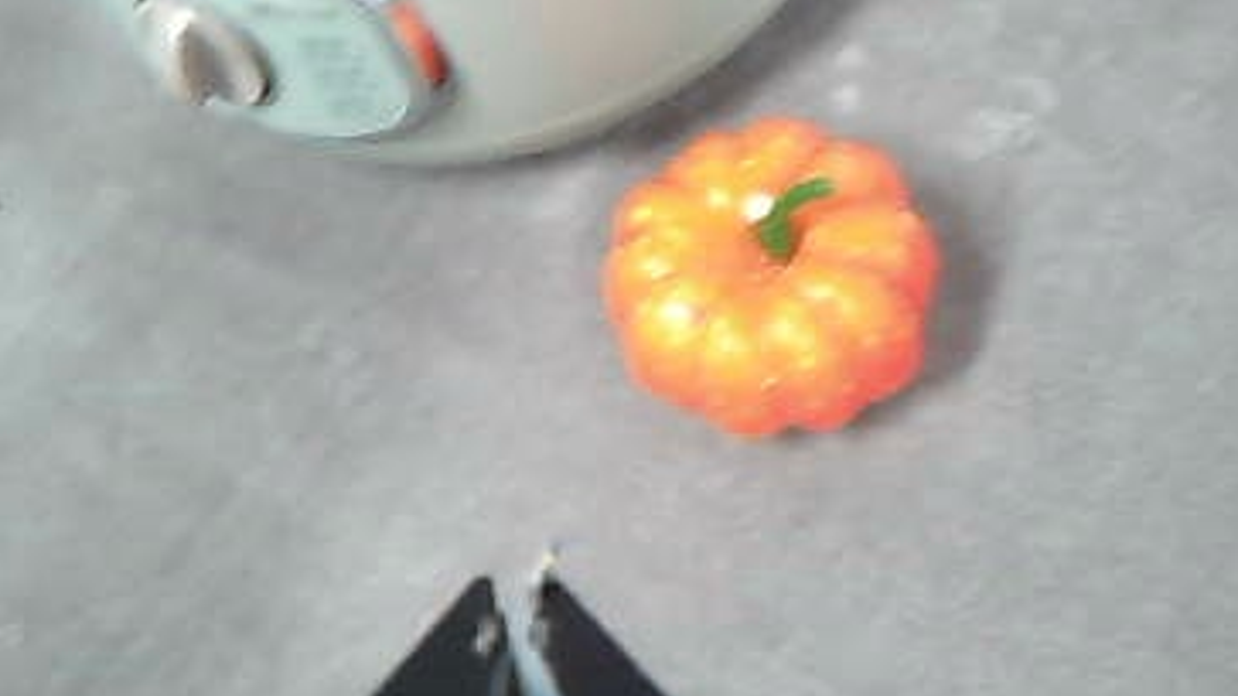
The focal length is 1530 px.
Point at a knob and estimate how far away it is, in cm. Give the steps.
Position in the image: (202, 52)
Edges: (133, 15), (266, 98)
Apparent size = √((266 − 133)² + (98 − 15)²) = 157 px
Actual size ≈ 4.0 cm
Depth = focal length × actual size / apparent size = 1530 × 4.0 / 157 = 39.0 cm
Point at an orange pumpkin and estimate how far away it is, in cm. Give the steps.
Position in the image: (772, 271)
Edges: (616, 245), (927, 310)
Apparent size = √((927 − 616)² + (310 − 245)²) = 318 px
Actual size ≈ 7.7 cm
Depth = focal length × actual size / apparent size = 1530 × 7.7 / 318 = 37.0 cm
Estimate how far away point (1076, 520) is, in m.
0.378
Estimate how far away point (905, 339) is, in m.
0.372
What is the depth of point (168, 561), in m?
0.439
